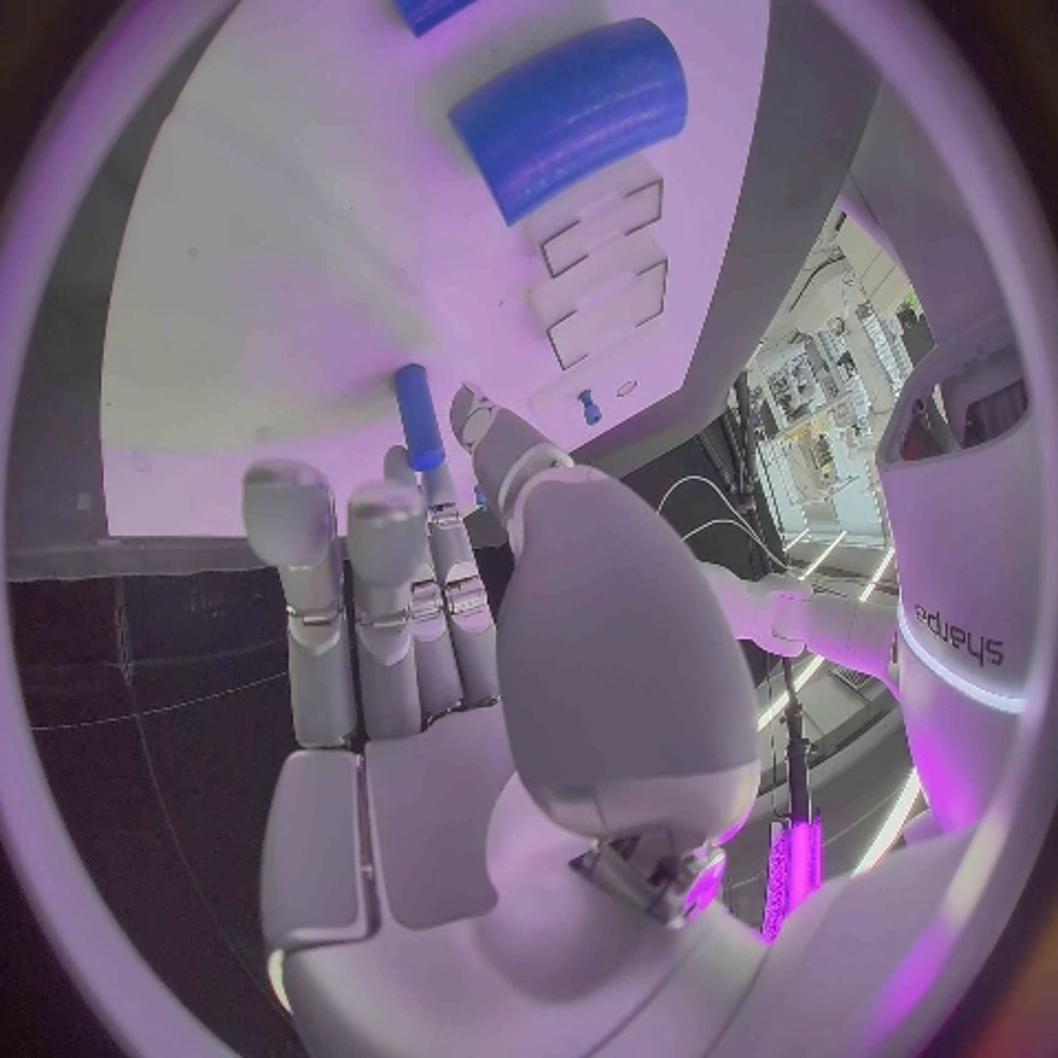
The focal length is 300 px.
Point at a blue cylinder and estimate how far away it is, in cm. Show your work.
Position in the image: (424, 441)
Edge pixels: (409, 364), (428, 468)
Size in the image = sqrt((428 - 409)^2 + (468 - 364)^2) = 106 px
True size ≈ 4.5 cm
Distance from the camera = focal length * true size / size in the image = 300 * 4.5 / 106 = 12.7 cm
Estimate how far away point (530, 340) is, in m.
0.16
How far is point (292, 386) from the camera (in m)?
0.10
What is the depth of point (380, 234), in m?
0.08
